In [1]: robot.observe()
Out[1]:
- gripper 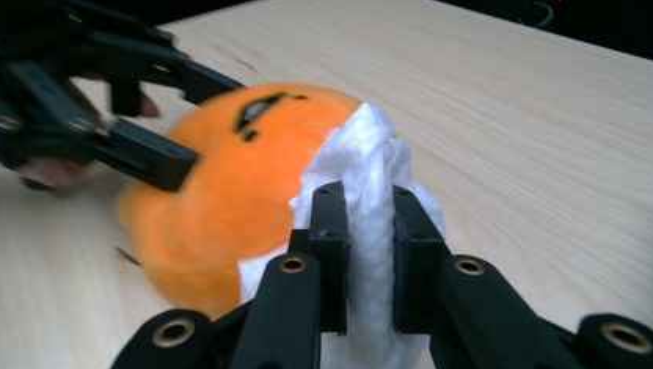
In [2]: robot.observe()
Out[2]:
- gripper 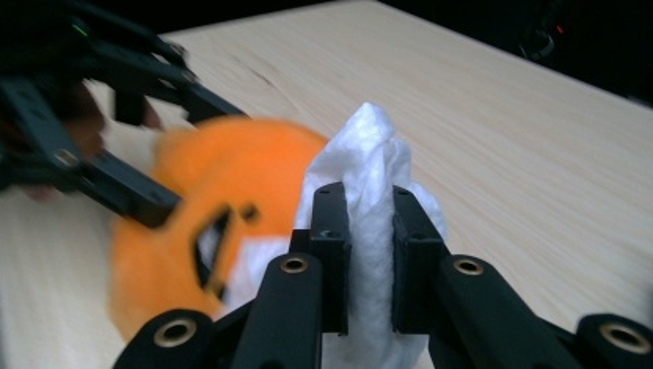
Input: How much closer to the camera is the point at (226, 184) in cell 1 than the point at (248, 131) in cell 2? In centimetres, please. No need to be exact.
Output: 4 cm.
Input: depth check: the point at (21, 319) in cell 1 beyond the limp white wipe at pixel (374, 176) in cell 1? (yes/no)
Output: Yes.
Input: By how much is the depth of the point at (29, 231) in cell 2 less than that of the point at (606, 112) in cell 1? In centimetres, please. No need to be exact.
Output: 8 cm.
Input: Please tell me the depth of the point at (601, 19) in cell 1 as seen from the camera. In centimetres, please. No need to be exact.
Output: Approx. 147 cm.
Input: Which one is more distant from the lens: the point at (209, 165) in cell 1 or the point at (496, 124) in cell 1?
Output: The point at (496, 124) in cell 1.
